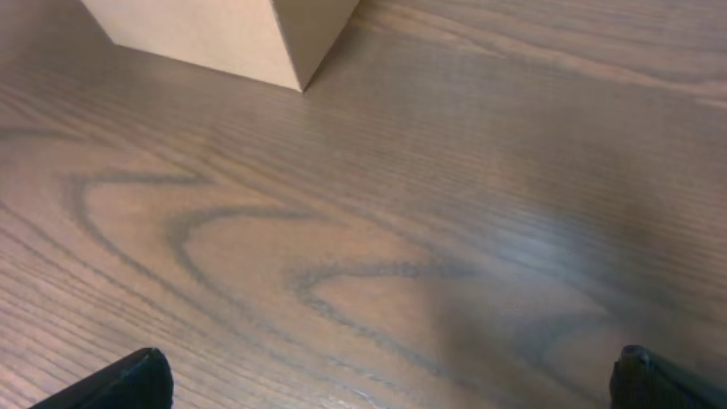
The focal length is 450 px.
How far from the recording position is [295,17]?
321mm

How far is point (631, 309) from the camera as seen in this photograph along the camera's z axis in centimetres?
24.9

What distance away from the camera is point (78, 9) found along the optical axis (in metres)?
0.444

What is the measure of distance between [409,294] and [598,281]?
11.3 centimetres

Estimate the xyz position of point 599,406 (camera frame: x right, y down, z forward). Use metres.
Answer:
(0.125, 0.107, 0.227)

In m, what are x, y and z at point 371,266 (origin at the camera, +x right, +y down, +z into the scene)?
(0.006, 0.039, 0.282)

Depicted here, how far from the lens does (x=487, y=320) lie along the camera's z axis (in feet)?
0.842

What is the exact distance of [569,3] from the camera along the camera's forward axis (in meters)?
0.376

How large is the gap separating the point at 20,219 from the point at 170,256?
123 mm

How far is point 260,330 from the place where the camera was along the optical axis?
27.1 cm

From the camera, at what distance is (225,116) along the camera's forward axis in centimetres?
35.7

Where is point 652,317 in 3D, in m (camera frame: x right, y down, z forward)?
(0.165, 0.065, 0.245)

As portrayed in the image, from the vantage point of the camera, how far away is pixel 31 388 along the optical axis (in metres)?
0.270

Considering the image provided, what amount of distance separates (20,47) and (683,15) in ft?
1.885

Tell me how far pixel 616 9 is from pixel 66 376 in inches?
18.84

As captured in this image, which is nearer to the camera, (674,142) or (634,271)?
(634,271)

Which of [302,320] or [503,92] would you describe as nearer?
[302,320]

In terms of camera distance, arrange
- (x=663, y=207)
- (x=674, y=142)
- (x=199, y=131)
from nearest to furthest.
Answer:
(x=663, y=207) → (x=674, y=142) → (x=199, y=131)

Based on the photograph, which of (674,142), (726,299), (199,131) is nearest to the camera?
(726,299)

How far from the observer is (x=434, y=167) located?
1.025 feet

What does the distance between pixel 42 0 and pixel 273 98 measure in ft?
0.925

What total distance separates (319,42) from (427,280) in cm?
20.9
